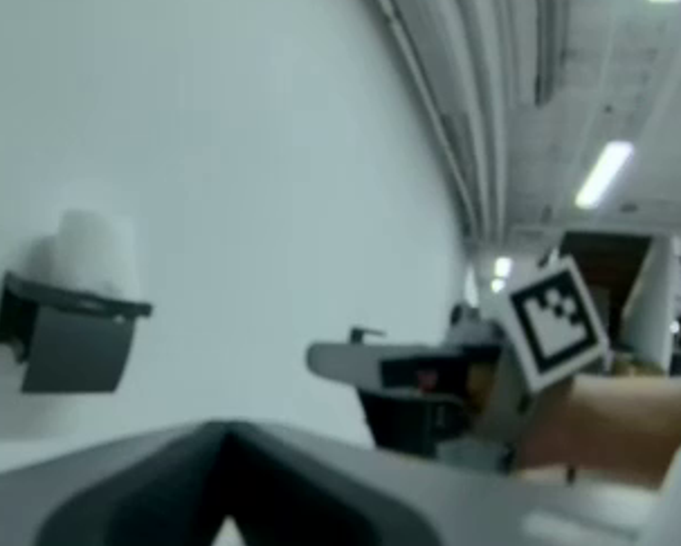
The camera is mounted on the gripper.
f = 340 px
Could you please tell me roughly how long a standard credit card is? A standard credit card is about 8.6 centimetres long.
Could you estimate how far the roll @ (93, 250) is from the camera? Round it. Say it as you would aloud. thirty-one centimetres
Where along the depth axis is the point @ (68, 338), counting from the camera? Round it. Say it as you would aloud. twenty-eight centimetres
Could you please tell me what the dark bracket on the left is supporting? A white, rounded object that looks like a roll is sitting on top of it.
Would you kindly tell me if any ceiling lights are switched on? Yes, there are lights glowing on the ceiling.
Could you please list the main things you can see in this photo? White wall, wall-mounted shelf, white roll-like object, black-and-white marker, ceiling pipes, lights
